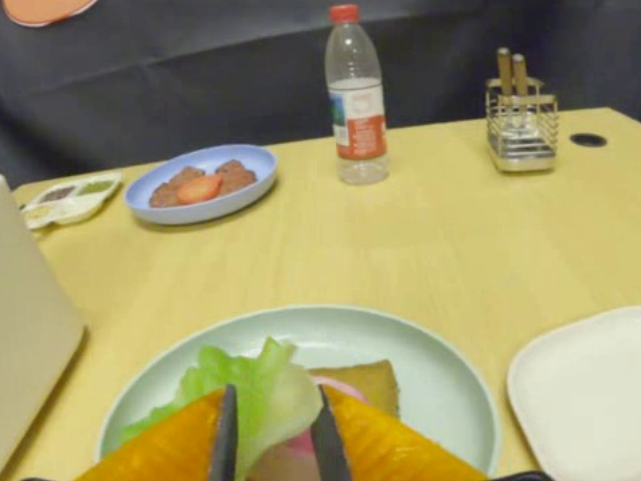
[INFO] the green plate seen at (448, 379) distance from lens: 8.7 inches.
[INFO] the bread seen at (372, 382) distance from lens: 8.4 inches.
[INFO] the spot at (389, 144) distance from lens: 26.5 inches.
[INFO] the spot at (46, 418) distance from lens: 9.2 inches.
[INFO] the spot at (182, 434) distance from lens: 4.2 inches.
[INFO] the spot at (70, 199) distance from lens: 23.5 inches.
